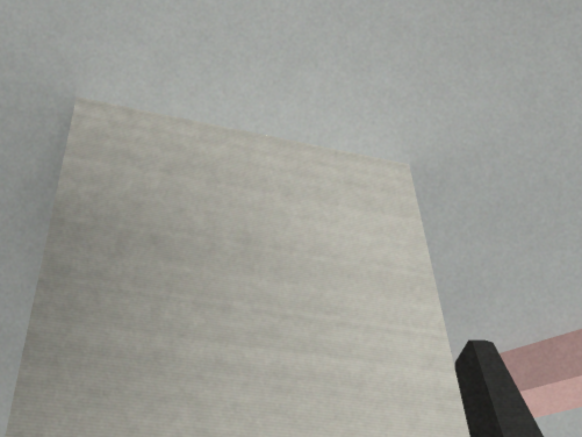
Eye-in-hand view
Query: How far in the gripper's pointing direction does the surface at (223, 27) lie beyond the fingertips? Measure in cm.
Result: approx. 2.0cm
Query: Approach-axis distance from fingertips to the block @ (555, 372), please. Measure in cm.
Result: approx. 1.4cm
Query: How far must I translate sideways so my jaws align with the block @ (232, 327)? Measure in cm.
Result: 0.3cm to the right
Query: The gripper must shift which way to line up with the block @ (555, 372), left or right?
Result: right
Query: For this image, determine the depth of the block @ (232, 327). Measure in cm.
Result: approx. 8.6cm
